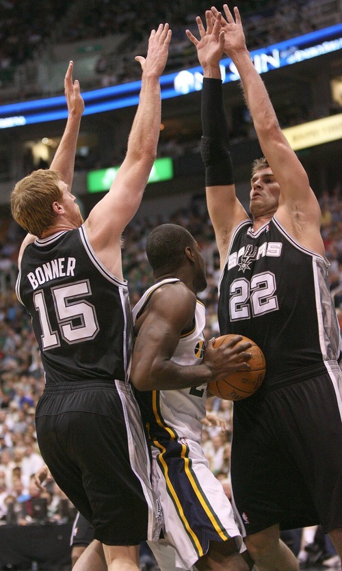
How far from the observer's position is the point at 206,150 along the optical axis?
471cm

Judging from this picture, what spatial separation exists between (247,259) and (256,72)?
122 cm

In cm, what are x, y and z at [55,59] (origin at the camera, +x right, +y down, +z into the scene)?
(-443, -864, 2625)

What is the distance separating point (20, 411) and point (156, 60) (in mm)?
10938

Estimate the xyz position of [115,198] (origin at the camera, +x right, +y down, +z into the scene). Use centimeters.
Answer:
(-30, -48, 379)

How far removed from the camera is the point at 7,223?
26.7 metres

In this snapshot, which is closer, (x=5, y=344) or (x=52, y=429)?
(x=52, y=429)

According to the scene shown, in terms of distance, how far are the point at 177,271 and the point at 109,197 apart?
58cm

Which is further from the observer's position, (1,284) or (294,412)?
(1,284)

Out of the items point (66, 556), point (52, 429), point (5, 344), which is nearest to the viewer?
point (52, 429)

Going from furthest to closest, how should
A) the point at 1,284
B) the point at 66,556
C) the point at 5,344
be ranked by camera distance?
the point at 1,284 > the point at 5,344 > the point at 66,556

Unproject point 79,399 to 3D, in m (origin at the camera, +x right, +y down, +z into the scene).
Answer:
(-0.47, 0.59, 3.55)

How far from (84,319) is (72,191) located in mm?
20209

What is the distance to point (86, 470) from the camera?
350cm

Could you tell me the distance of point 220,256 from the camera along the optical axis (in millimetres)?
4914

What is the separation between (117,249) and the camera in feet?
12.3

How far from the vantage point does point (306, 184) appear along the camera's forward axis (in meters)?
4.23

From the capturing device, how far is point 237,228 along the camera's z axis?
473 centimetres

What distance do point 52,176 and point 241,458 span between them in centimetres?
204

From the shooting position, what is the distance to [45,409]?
3.68 m

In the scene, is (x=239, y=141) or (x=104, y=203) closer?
(x=104, y=203)

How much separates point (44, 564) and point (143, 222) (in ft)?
51.2

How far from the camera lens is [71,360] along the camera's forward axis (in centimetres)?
368
